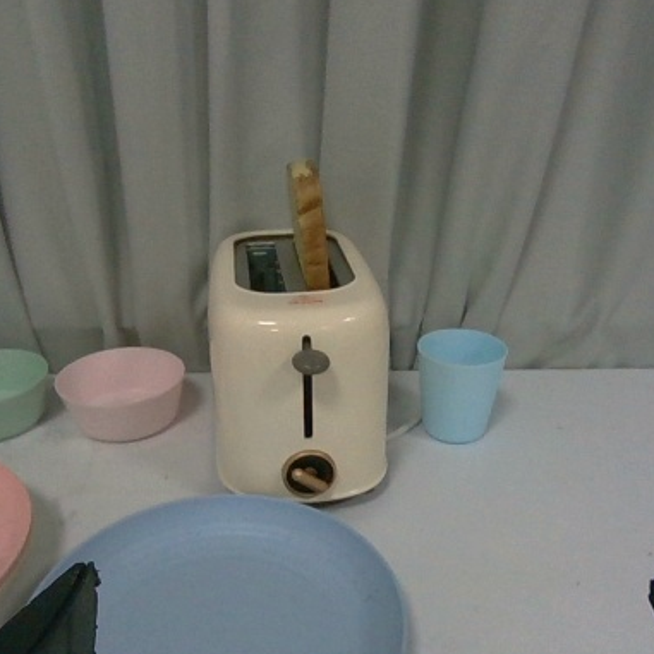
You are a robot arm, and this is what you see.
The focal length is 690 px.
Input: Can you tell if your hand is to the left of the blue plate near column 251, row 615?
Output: Nope.
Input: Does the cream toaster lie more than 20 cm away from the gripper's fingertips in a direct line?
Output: Yep.
